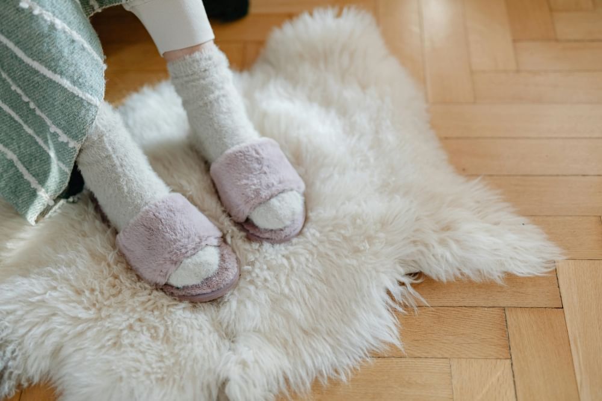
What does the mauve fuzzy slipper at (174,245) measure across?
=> About 11 cm.
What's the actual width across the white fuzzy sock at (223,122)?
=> About 8 cm across.
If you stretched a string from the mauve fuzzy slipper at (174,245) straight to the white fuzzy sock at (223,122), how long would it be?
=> Estimated: 18 cm.
